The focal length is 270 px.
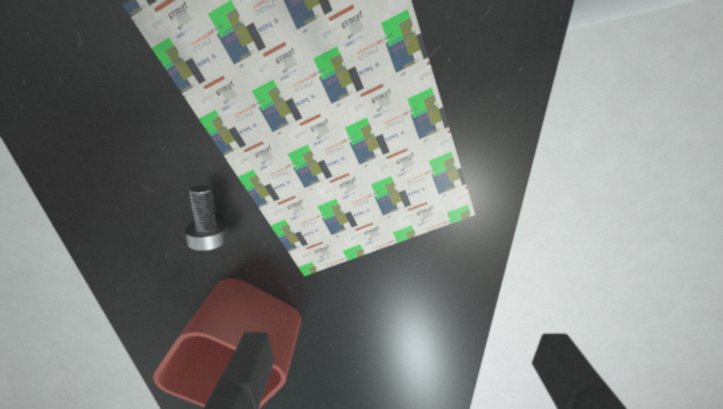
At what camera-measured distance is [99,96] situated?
0.244 m

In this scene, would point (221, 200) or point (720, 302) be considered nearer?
point (221, 200)

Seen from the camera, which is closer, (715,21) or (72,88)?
(72,88)

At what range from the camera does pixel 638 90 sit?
0.814m

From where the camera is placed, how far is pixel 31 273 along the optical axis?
114.6 cm

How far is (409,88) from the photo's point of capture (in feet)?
0.778

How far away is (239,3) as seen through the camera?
0.213 m

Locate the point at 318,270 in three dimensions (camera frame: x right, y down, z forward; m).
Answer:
(-0.052, 0.080, 0.324)

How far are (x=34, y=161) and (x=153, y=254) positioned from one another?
140 millimetres

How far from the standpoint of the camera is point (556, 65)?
0.749 feet

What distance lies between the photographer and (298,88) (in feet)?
0.782

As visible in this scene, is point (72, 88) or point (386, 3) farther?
point (72, 88)

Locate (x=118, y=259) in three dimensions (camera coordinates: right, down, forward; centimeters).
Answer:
(-29.0, 6.6, 32.1)

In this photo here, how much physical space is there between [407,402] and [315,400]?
0.150m

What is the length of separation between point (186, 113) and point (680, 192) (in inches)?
57.88

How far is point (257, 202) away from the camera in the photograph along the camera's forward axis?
0.287m

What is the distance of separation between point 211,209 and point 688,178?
1443mm
